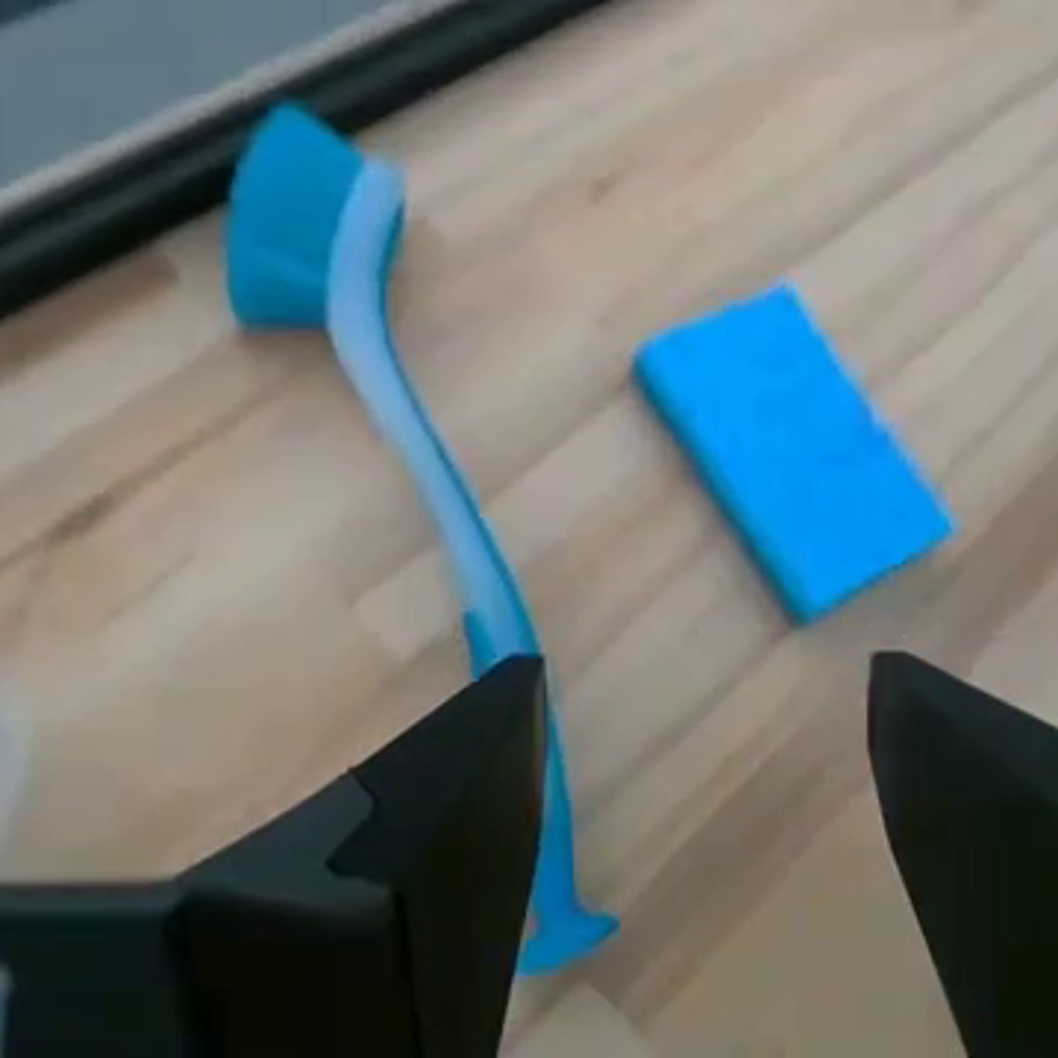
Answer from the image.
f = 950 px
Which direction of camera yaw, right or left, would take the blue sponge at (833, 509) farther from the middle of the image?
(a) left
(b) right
(a) left
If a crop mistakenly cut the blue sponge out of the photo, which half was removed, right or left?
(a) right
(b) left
(a) right
